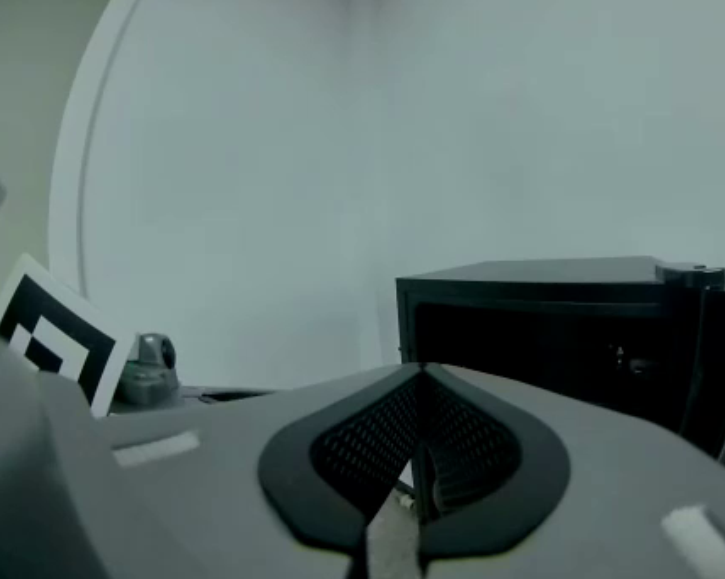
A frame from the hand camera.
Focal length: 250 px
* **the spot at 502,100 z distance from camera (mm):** 511
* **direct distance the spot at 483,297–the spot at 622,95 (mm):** 603
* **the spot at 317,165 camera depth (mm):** 950
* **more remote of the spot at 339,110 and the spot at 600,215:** spot at 339,110
